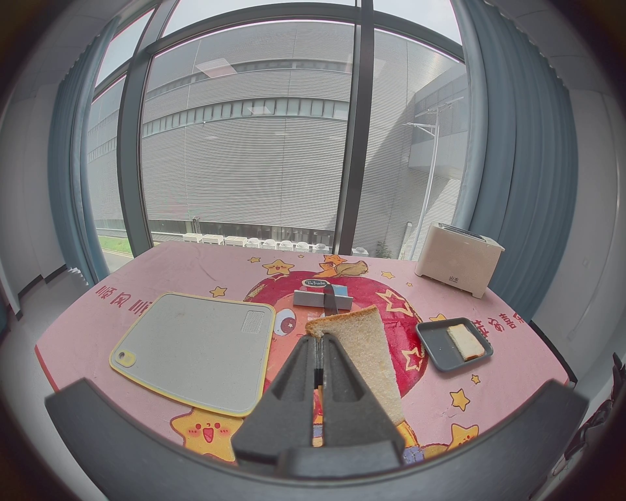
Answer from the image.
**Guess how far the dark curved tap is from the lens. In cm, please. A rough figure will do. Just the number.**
dark curved tap not found

**Which is the far one, pixel (320, 296) or pixel (196, 194)?**
pixel (196, 194)

**Can you see the cutting board?**
yes

**Pixel (260, 166) and pixel (448, 241): which one is nearer to the camera?**
pixel (448, 241)

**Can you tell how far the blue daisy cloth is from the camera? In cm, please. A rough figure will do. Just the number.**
not in this picture

